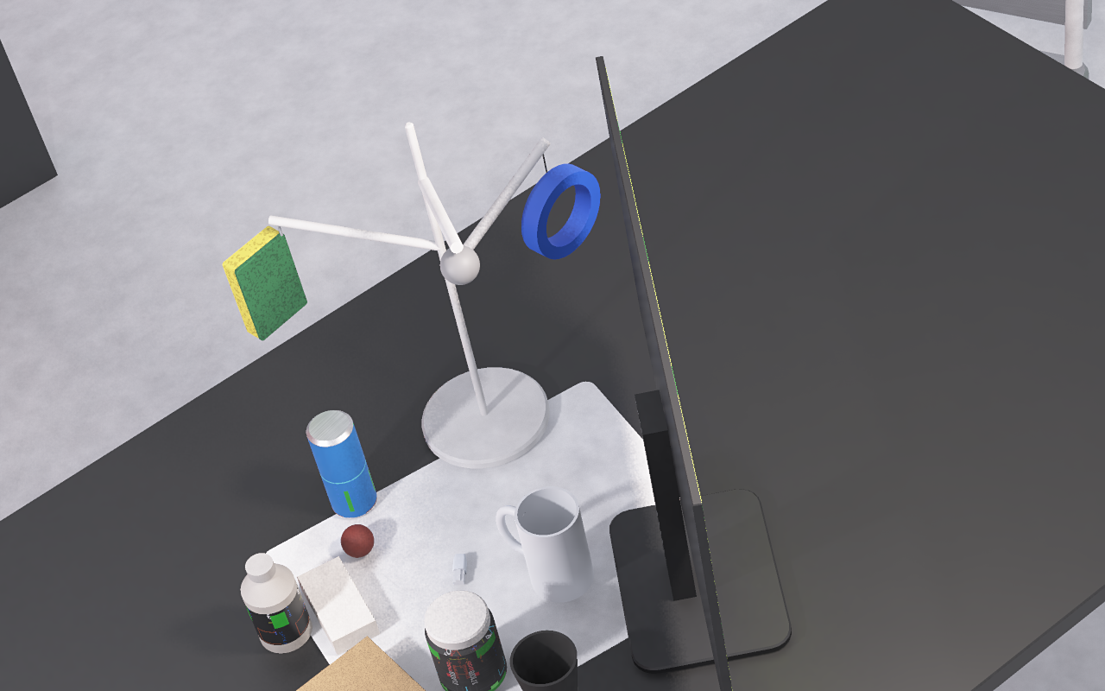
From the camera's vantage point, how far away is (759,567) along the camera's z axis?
233.5cm

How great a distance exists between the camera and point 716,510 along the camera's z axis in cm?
239.9

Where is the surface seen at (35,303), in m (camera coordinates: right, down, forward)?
(-0.964, -0.078, 4.071)

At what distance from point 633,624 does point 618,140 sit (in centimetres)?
53.1

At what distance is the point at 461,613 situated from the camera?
223.6 centimetres

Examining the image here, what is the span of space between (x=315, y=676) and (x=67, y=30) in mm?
2695

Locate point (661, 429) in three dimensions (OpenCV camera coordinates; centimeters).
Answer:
(10.7, 8.2, 213.1)

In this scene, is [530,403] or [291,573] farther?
[530,403]

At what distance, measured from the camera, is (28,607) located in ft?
8.096

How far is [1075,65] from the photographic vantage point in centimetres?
337.9

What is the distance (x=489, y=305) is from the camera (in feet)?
8.825

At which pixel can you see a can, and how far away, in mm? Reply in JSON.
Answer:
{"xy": [342, 464], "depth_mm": 2413}

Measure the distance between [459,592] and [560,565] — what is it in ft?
0.397

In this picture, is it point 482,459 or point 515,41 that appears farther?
point 515,41

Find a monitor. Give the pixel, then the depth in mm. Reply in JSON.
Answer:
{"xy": [729, 517], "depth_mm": 2389}

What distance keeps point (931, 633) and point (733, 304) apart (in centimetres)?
53.7

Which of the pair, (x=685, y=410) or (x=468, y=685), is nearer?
(x=468, y=685)

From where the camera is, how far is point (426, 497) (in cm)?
248.9

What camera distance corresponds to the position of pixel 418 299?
8.912ft
